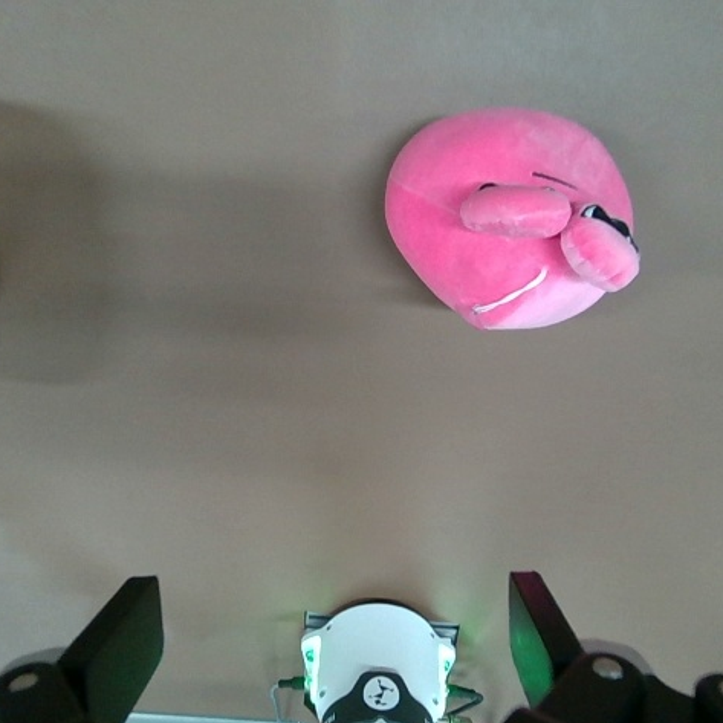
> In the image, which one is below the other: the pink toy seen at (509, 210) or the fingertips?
the fingertips
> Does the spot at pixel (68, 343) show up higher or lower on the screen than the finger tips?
higher
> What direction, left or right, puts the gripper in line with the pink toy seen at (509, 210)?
right
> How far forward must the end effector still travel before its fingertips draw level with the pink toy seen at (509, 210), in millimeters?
186
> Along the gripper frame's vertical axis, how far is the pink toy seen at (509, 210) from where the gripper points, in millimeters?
up 129
